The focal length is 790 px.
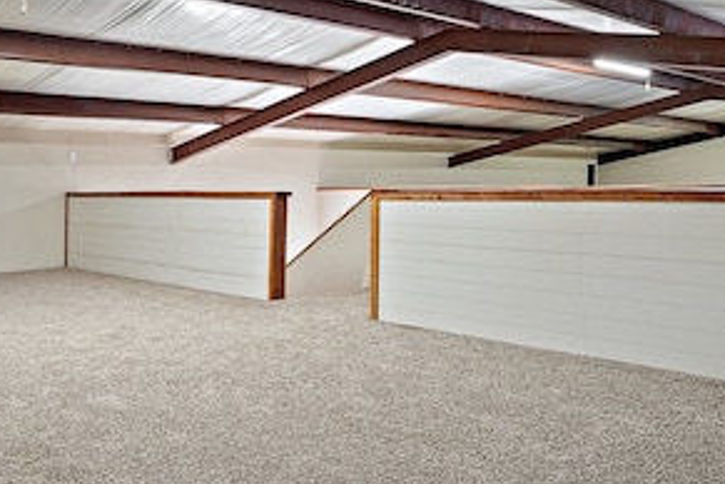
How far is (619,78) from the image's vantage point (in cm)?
828

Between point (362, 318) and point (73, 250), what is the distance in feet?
13.3

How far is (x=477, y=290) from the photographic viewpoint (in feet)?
16.3

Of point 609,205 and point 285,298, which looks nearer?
point 609,205

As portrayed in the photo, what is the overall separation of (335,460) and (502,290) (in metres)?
2.34

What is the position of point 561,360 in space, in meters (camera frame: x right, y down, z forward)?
(1.01, 0.60, 4.40)

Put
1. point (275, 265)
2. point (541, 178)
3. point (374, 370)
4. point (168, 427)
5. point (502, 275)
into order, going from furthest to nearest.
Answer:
point (541, 178), point (275, 265), point (502, 275), point (374, 370), point (168, 427)

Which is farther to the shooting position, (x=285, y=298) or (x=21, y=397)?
(x=285, y=298)

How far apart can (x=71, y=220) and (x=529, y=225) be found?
17.3ft

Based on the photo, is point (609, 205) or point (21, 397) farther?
point (609, 205)

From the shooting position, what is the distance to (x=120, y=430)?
2.93 meters

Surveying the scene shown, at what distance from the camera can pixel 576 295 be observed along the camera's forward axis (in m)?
4.57

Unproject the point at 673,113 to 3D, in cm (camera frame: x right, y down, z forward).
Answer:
(439, -189, 1199)

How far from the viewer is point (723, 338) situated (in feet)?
13.5

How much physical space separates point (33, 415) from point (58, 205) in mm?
5450

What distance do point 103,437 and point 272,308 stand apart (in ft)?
9.37

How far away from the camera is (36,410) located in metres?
3.12

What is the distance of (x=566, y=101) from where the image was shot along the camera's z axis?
32.6 feet

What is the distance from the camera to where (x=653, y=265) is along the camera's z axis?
4.32m

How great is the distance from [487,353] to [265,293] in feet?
6.75

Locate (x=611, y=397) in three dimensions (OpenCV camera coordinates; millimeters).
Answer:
(1050, 658, 3698)

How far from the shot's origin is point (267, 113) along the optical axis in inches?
296

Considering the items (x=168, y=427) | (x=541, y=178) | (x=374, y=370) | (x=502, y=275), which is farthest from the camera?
(x=541, y=178)
